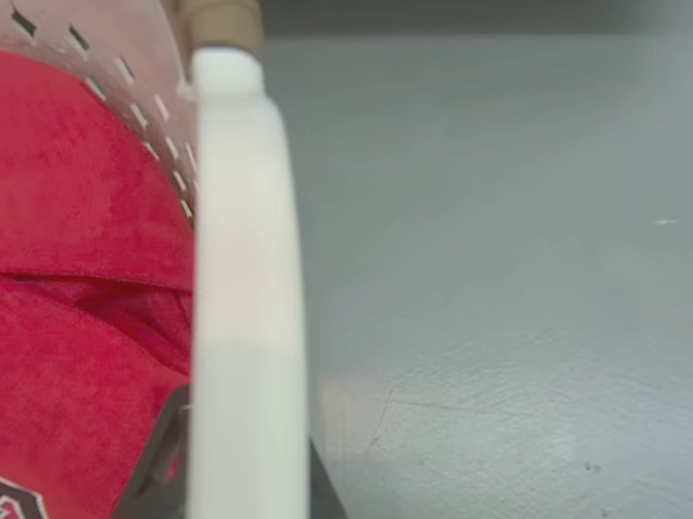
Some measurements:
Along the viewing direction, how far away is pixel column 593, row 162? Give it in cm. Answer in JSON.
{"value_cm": 25.5}
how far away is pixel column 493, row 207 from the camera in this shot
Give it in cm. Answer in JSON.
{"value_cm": 25.3}
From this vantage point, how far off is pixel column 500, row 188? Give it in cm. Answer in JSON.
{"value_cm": 25.5}
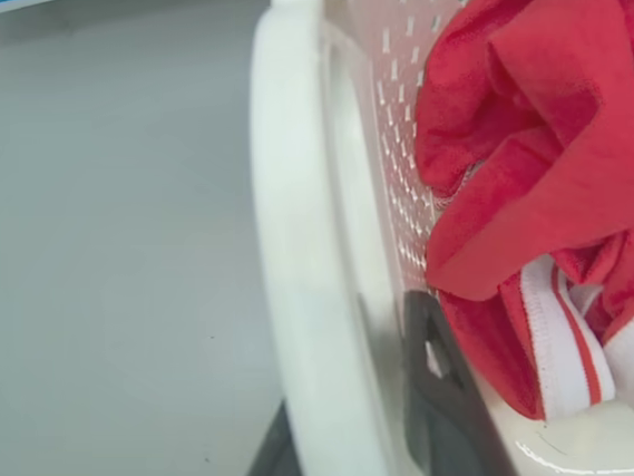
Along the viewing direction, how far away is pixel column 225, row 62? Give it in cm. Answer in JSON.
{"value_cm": 27.7}
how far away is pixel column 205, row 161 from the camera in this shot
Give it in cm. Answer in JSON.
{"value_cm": 27.7}
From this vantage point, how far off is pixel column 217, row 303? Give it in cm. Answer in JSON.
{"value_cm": 26.3}
